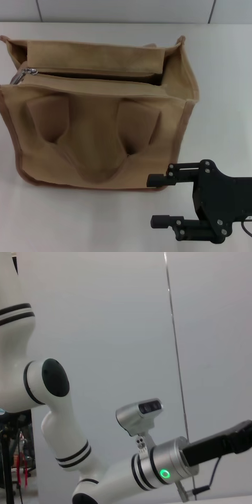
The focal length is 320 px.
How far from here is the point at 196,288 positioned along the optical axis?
0.832m

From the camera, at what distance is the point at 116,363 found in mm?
829

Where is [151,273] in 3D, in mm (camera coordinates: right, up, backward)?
(68, 273, -840)

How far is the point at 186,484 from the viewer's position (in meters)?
0.823

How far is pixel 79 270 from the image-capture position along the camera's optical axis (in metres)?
0.852

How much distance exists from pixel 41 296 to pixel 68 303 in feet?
0.256

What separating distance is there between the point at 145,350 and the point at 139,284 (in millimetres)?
177

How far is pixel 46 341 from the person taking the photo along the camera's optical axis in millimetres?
845

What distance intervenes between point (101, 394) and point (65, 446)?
1.082 ft

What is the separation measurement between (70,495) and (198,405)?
0.404 metres

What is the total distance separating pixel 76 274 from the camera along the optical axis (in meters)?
0.852

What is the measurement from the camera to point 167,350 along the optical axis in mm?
825

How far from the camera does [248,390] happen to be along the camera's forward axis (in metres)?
0.810

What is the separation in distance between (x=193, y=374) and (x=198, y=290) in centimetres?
21.8

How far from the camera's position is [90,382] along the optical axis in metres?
0.831

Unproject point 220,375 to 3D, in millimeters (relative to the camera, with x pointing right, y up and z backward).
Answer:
(238, 7, -816)

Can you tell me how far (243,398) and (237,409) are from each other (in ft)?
0.104

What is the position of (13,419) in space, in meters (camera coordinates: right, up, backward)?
(-0.524, -0.194, -1.469)
